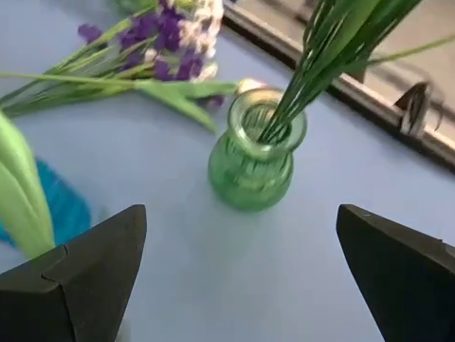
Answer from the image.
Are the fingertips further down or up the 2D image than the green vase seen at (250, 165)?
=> down
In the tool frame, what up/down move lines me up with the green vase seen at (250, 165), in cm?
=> down: 2.0 cm
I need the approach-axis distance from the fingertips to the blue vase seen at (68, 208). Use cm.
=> 11.8 cm
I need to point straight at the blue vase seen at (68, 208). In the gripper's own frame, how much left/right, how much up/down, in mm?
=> left: 130 mm, then down: 58 mm
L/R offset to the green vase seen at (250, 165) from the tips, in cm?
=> right: 1.1 cm
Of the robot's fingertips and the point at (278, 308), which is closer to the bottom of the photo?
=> the point at (278, 308)
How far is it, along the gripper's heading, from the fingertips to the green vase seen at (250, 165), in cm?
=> 11.4 cm
